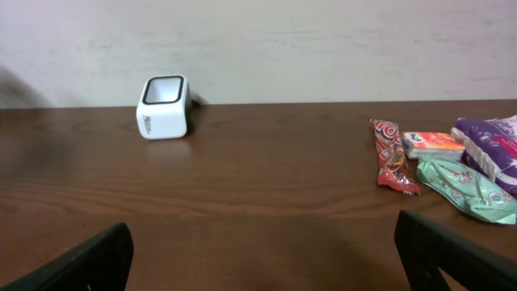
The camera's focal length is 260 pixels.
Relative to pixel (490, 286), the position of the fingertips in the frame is higher.
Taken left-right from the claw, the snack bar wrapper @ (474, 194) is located 24.6 centimetres to the right.
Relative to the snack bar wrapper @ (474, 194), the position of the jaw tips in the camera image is lower.
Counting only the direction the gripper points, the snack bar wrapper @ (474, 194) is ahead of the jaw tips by 17.3 centimetres.
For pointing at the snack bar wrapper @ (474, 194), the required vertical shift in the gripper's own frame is down.
